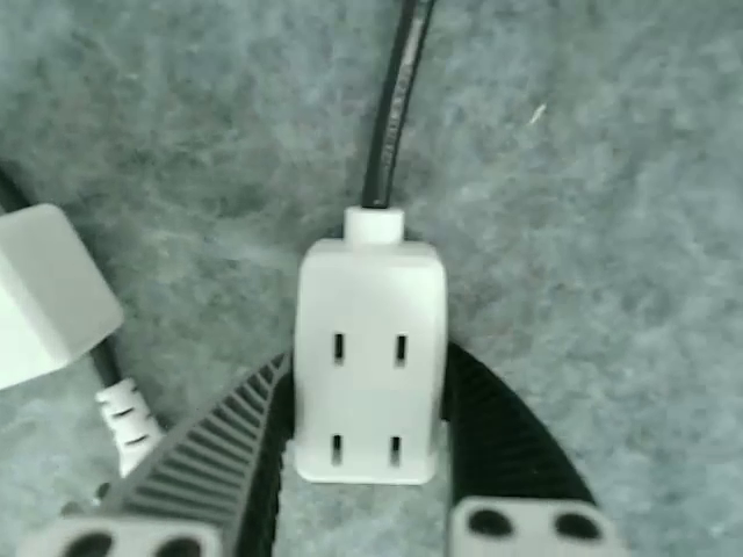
Query: Scanning the picture right to left like Arabic text, which would you reach first, the white socket block at column 60, row 308 or the plug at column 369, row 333? Answer in JSON.
Result: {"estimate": "the plug"}
Query: Starting at the middle of the photo, does the path to the white socket block at column 60, row 308 head away from or towards the left border? Answer in JSON.
Result: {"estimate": "towards"}
